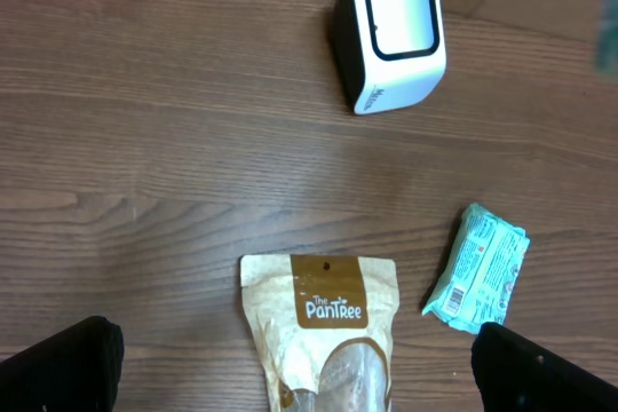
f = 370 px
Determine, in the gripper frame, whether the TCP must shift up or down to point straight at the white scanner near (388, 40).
Up
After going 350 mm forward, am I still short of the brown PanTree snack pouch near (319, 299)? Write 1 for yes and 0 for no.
0
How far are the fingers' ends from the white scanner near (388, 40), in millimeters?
About 308 mm
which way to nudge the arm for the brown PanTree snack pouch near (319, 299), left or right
Right
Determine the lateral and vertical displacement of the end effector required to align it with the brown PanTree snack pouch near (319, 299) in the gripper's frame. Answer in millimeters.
22 mm to the right and 137 mm down
